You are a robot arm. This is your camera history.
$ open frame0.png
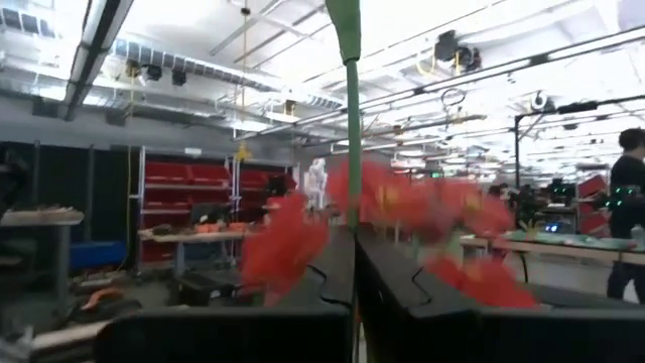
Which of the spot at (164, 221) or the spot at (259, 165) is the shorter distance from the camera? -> spot at (164, 221)
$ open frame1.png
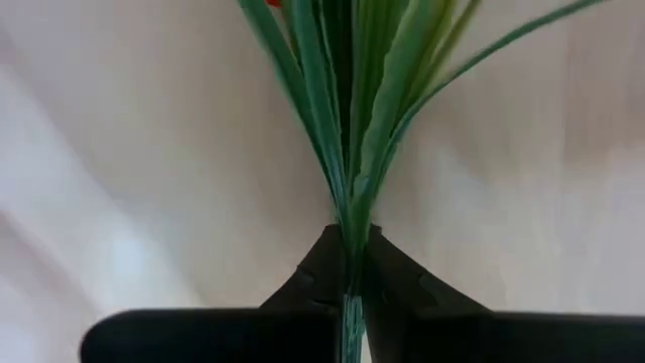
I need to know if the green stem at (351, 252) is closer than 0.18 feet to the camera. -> No
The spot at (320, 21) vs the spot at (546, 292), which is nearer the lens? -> spot at (320, 21)
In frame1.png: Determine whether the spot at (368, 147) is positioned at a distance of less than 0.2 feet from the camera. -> No
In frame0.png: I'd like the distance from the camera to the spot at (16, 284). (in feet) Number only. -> 8.1
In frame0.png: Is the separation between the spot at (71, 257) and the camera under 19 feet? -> Yes
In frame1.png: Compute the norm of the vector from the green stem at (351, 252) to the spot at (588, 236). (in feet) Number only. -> 0.3
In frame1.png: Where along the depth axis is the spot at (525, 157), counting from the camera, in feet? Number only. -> 0.3
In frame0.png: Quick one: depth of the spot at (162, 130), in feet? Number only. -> 14.5
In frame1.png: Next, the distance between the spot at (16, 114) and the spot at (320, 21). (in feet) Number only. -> 0.3
